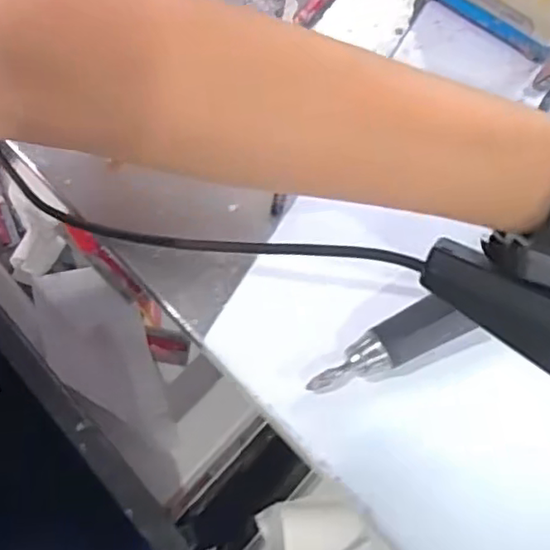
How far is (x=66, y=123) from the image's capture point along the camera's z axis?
208mm

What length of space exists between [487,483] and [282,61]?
0.192 m

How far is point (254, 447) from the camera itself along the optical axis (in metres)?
0.421

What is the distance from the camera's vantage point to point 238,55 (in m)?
0.193

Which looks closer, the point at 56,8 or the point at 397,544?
the point at 56,8

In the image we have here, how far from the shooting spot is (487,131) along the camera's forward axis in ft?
0.623

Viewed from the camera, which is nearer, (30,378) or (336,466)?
(336,466)

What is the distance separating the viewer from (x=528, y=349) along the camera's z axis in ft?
0.777

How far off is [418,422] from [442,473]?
2.0 centimetres

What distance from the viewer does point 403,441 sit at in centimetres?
28.3

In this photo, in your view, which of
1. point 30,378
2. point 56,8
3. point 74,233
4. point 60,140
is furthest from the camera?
point 74,233

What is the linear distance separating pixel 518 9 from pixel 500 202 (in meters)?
0.193

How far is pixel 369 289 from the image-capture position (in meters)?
0.304

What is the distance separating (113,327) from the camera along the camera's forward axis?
450mm

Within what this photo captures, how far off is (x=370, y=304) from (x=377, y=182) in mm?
103

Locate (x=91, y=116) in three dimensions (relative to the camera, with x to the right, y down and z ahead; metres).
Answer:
(-0.064, -0.056, 0.204)

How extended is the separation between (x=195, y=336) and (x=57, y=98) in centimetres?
13.4

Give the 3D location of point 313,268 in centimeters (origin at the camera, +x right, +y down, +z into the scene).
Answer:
(1.8, -0.5, 30.6)

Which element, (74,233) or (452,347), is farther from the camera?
(74,233)

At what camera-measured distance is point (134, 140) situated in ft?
0.697

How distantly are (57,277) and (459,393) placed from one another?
0.295 m

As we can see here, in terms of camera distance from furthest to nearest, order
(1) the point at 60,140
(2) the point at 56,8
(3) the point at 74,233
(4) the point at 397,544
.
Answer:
(3) the point at 74,233
(4) the point at 397,544
(1) the point at 60,140
(2) the point at 56,8

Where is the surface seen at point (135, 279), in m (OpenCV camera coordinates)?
(-0.105, 0.002, 0.458)
